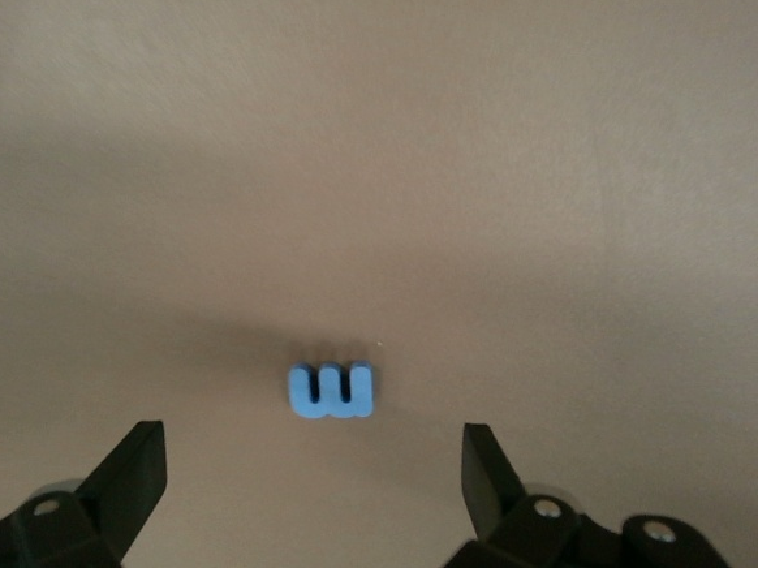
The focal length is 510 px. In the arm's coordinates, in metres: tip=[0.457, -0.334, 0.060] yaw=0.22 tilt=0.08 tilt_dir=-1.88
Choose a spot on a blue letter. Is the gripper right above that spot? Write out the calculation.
Blue letter: at (330, 391)
Going straight down, the gripper lands at: (327, 382)
Offset right in the picture: about 0.002 m
Offset up in the picture: about -0.005 m
Picture right, in the arm's axes = (cos(yaw), sin(yaw)) = (cos(0.22), sin(0.22)) = (0.976, 0.218)
Picture up, in the arm's axes = (-sin(yaw), cos(yaw)) = (-0.218, 0.976)
Move = offset right * picture right + offset up * picture up = 0.002 * (0.976, 0.218) + (-0.005) * (-0.218, 0.976) = (0.003, -0.004) m
New position = tip + move = (0.457, -0.334) + (0.003, -0.004) = (0.460, -0.338) m
Distance to move = sqrt(0.003^2 + (-0.004)^2) = 0.005 m
Lined up (within 0.02 m)? 0.005 < 0.02, so yes
